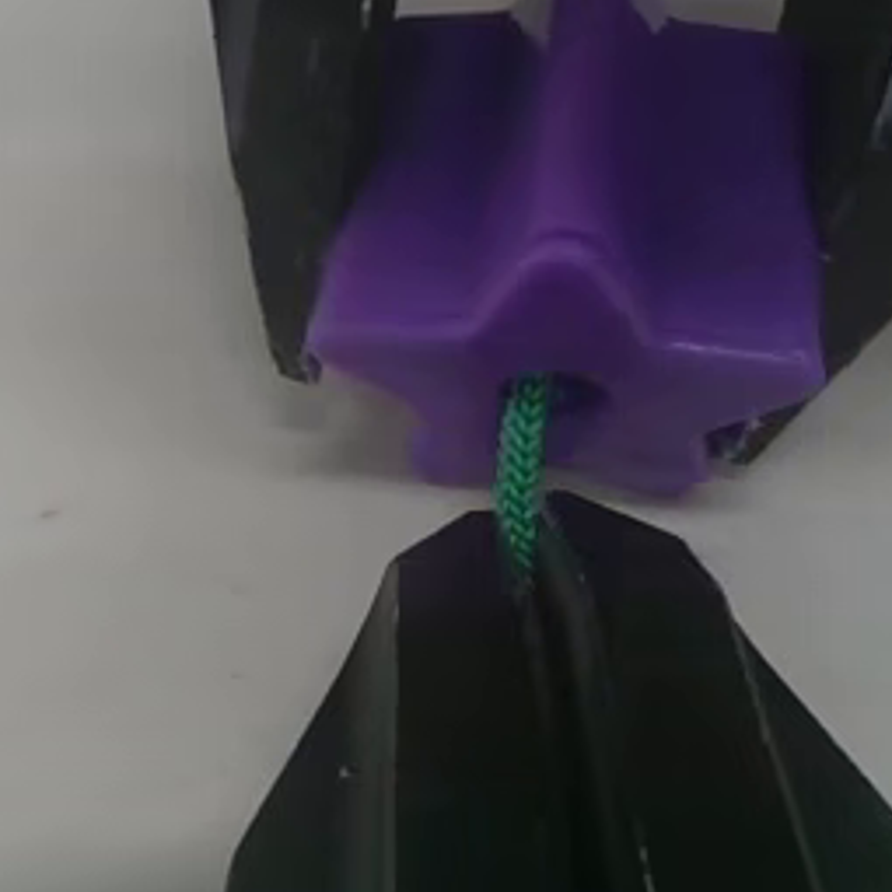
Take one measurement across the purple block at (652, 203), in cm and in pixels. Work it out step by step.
Actual span ~ 3.0 cm
Endpoints: (363, 189), (810, 212)
Span in pixels = sqrt((810 - 363)**2 + (212 - 189)**2) = 448 px
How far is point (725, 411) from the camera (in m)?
0.09
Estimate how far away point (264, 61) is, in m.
0.09
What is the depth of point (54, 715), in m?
0.11
